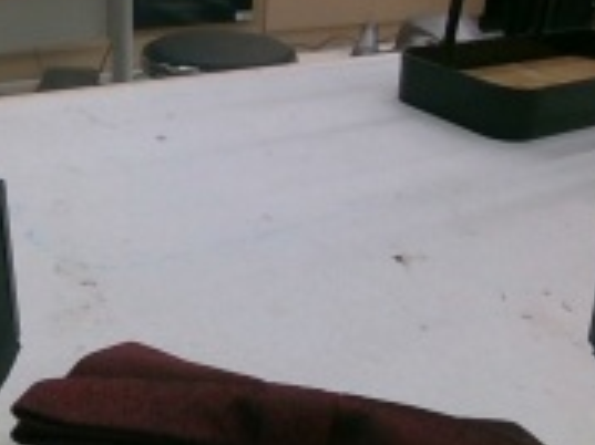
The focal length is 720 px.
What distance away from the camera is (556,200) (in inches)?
13.34

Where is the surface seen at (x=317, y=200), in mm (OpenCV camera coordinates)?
(8, -10, 319)

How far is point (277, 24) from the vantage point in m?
3.03

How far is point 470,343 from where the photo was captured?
0.23 meters

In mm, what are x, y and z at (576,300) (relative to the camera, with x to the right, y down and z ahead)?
(96, 27, 261)

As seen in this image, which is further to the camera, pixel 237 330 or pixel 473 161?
pixel 473 161

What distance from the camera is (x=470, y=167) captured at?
36.7 cm

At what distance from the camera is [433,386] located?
0.21 m

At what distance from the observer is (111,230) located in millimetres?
279

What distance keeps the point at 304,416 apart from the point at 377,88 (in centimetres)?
34.8

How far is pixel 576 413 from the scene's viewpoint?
0.684ft

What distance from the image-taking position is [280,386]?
0.16 m

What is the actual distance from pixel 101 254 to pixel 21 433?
120 mm

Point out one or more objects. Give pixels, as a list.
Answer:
- plain maroon bow tie (310, 443)

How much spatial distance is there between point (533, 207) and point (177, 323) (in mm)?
178

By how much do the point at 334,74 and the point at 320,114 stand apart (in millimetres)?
89

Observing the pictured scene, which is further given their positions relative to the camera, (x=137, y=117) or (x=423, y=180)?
(x=137, y=117)

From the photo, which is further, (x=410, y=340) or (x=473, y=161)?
(x=473, y=161)
